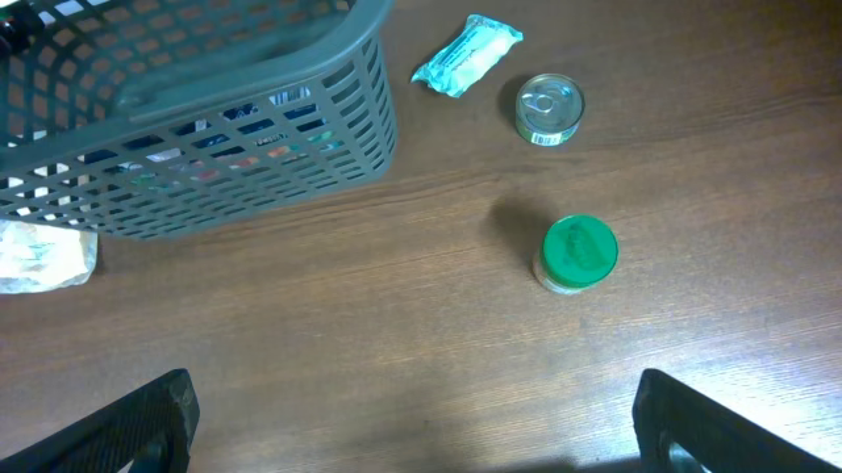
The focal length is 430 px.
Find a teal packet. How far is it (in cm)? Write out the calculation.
Pixel: (463, 61)
Opposite edges: (452, 43), (483, 73)
Size in the image = sqrt((483 - 452)^2 + (73 - 43)^2) = 43 px
Physical size ≈ 5.4 cm
Depth = focal length * physical size / size in the image = 430 * 5.4 / 43 = 54.0 cm
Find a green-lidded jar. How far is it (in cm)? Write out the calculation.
Pixel: (576, 255)
Opposite edges: (545, 239), (608, 272)
Size in the image = sqrt((608 - 545)^2 + (272 - 239)^2) = 71 px
Physical size ≈ 6.1 cm
Depth = focal length * physical size / size in the image = 430 * 6.1 / 71 = 36.9 cm
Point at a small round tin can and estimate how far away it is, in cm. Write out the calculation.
Pixel: (550, 97)
Opposite edges: (549, 74), (549, 145)
Size in the image = 145 - 74 = 71 px
Physical size ≈ 8.0 cm
Depth = focal length * physical size / size in the image = 430 * 8.0 / 71 = 48.5 cm
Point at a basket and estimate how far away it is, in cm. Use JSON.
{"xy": [198, 113], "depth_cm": 24.7}
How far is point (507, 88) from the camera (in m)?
0.524
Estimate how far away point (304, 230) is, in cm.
51.6
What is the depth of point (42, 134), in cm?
45.0
